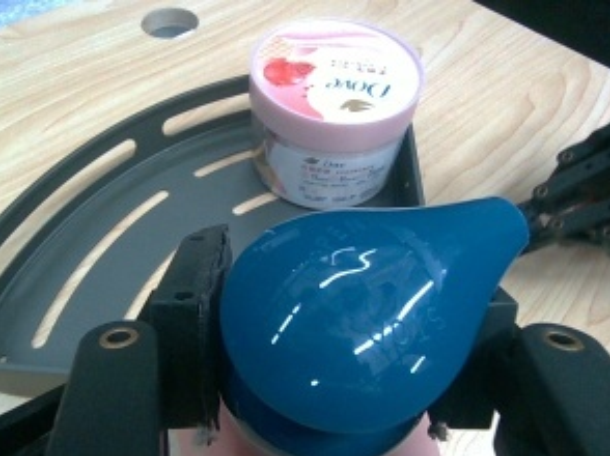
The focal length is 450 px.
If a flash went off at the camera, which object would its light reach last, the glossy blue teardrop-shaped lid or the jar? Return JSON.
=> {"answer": "the jar"}
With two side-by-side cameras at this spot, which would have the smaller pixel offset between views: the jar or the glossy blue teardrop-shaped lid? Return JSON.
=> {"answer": "the jar"}
